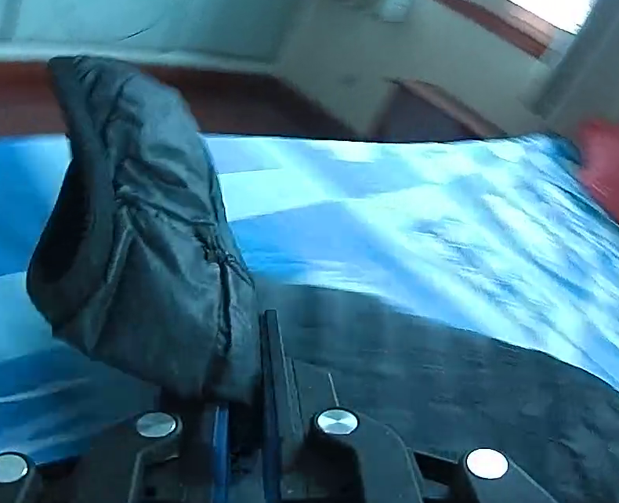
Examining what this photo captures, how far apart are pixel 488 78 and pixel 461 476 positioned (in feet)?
6.361

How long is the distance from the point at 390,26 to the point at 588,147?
105.4cm

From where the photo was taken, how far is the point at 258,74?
2250 millimetres

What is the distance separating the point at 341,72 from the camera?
212.7 cm

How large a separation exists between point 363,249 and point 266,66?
216.9cm

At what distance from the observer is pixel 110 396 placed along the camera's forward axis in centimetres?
17.7

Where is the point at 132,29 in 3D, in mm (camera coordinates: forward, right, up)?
(1675, -698, 891)

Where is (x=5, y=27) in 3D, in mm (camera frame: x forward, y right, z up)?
(1304, -1060, 786)

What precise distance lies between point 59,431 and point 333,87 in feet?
7.192

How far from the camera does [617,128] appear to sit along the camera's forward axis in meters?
1.343

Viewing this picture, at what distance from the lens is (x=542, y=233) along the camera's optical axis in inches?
26.15

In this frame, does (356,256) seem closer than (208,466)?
No

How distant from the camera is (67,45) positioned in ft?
5.012

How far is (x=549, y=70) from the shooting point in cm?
147.3

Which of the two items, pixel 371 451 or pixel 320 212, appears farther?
pixel 320 212

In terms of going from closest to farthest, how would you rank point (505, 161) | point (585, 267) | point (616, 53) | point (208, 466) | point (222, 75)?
point (208, 466)
point (585, 267)
point (505, 161)
point (616, 53)
point (222, 75)

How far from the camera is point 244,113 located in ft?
6.552

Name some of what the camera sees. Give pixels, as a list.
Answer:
- jacket (515, 406)
